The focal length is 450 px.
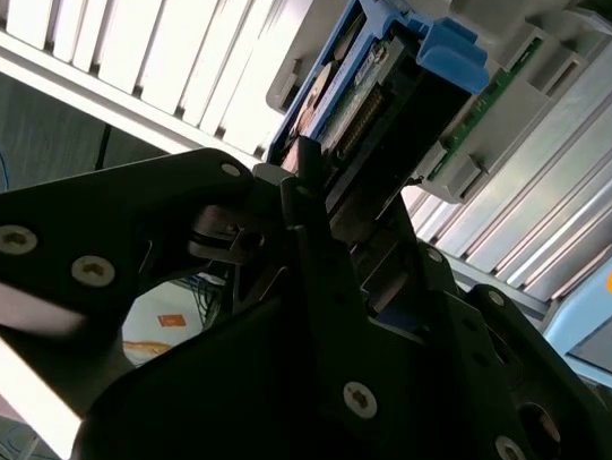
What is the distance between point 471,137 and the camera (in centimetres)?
38.6

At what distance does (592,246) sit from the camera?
1.473ft

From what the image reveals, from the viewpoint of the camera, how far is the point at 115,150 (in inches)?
52.60

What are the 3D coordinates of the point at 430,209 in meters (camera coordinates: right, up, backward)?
(0.122, 0.021, -0.438)

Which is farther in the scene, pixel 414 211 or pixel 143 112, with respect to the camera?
pixel 414 211

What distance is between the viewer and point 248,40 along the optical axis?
36.1cm

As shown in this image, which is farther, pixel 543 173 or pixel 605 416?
pixel 543 173

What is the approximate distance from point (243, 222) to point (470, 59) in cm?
7.1

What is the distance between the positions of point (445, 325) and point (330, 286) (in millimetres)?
26

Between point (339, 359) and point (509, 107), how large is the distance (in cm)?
36.1

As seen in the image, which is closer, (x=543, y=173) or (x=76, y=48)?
(x=76, y=48)

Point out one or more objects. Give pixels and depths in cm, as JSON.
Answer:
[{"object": "disk", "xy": [381, 79], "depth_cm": 13.1}]

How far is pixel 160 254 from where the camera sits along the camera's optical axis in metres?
0.101

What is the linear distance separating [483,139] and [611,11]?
12.4 centimetres

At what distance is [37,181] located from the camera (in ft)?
4.690

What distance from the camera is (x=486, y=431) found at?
0.071m

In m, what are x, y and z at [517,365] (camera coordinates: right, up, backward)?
(0.050, -0.032, -0.107)

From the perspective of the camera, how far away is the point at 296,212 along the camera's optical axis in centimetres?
10.7
